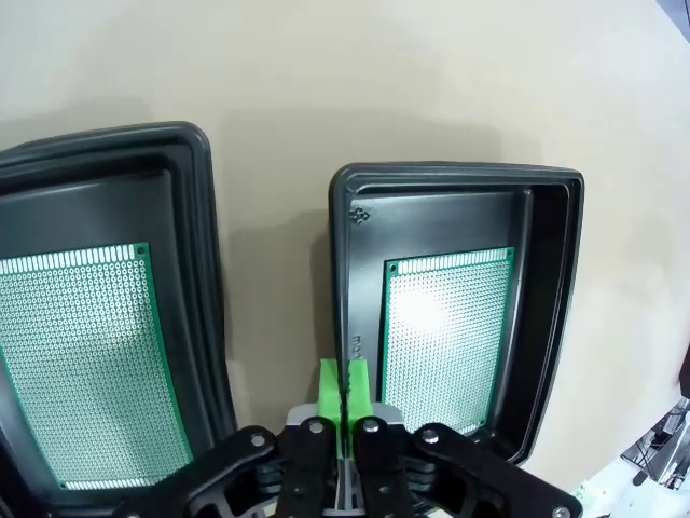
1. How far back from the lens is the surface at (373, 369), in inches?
6.6 inches.
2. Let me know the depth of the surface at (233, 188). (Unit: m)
0.147 meters.
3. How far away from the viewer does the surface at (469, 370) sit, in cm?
18.8 centimeters.
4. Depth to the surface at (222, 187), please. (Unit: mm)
145 millimeters.
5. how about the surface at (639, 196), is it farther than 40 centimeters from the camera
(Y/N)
N.
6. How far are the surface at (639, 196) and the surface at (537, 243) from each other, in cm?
20.2 centimeters.
